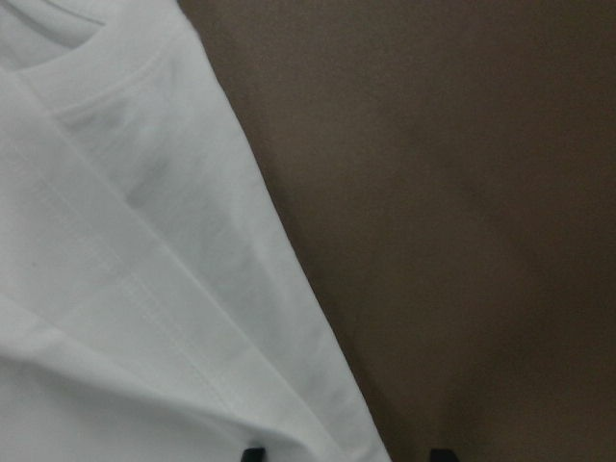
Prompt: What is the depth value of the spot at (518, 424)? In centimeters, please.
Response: about 15.1 centimeters

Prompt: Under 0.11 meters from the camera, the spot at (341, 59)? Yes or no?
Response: no

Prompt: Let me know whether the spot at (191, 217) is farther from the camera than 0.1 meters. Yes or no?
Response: yes

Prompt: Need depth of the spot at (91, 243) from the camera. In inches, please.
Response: about 6.5 inches

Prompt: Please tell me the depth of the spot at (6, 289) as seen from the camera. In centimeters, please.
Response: about 16.5 centimeters

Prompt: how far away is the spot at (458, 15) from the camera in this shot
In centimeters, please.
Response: about 16.4 centimeters

